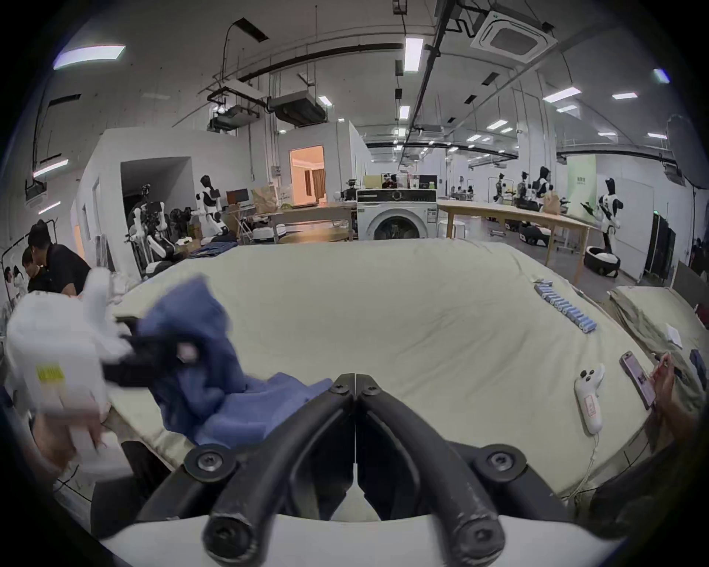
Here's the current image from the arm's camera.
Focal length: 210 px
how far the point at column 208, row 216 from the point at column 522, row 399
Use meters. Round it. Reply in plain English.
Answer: It's about 4.4 m.
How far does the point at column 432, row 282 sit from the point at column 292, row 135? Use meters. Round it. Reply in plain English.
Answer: Straight line: 6.9 m.
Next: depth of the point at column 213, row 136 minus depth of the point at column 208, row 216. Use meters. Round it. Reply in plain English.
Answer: Looks like 0.6 m.
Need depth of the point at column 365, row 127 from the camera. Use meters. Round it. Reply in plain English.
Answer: 6.7 m or so.
